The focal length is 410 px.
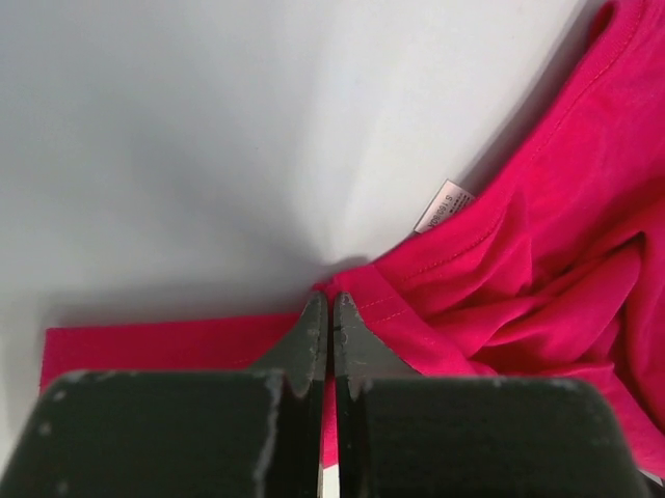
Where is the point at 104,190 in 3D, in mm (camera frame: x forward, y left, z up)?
(97, 56, 15)

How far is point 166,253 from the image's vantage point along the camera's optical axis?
11.4 cm

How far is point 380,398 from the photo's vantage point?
0.034 meters

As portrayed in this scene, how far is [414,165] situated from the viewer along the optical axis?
144 mm

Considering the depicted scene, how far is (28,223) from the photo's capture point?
0.093m

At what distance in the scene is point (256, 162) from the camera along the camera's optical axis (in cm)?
11.3

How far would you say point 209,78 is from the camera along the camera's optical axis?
0.095m

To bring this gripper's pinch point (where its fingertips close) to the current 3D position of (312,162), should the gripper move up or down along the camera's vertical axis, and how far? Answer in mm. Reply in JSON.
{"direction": "up", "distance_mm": 45}

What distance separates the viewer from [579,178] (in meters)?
0.194

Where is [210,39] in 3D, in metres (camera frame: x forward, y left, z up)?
(0.090, 0.028, 0.048)

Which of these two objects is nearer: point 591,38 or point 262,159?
point 262,159

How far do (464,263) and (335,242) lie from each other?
63 mm

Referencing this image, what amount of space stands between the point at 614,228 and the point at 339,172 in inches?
7.29

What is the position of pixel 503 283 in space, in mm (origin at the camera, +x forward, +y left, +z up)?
(196, -81, -15)

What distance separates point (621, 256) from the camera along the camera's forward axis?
0.229 metres

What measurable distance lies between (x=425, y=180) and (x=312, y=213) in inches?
1.85

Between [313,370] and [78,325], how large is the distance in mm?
76

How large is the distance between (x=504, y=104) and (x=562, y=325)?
0.417 ft

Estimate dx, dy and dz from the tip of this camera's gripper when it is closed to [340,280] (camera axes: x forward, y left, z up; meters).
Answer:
(0.000, -0.003, 0.007)

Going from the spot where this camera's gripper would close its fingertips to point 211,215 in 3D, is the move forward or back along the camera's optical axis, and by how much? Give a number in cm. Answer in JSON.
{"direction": "back", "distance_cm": 3.5}

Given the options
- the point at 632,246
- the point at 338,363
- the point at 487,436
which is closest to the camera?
the point at 487,436

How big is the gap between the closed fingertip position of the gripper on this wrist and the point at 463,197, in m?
0.068

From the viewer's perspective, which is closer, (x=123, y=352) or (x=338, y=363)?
(x=338, y=363)

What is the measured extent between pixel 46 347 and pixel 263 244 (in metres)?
0.065

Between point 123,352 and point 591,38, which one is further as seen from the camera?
point 591,38

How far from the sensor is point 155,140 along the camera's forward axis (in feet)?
0.316

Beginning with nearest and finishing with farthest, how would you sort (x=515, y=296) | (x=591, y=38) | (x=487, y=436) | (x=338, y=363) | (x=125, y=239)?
(x=487, y=436), (x=338, y=363), (x=125, y=239), (x=591, y=38), (x=515, y=296)
